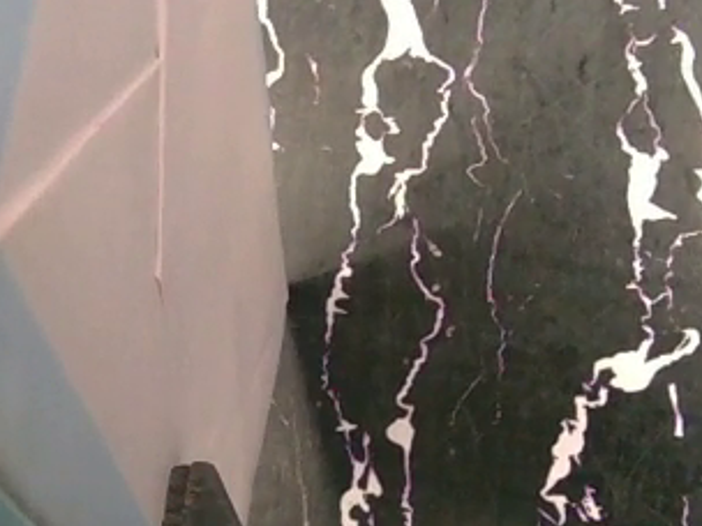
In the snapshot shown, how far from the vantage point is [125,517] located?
108mm

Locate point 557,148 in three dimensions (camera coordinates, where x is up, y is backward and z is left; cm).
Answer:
(2.5, -23.7, -4.5)

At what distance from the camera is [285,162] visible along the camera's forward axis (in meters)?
0.267

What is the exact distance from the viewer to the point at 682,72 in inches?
8.89

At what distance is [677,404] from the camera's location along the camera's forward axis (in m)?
0.222

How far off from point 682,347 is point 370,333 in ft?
0.238

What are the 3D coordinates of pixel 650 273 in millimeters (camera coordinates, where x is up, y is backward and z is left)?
(-3, -226, -63)

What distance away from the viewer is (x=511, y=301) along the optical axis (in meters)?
0.239

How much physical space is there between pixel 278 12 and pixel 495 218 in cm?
8.1

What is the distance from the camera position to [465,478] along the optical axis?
9.51 inches

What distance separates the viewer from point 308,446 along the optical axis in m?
0.260

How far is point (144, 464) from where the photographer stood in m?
0.115

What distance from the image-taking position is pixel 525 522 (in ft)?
0.770

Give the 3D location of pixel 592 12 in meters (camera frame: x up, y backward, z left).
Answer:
(0.054, -0.234, -0.052)
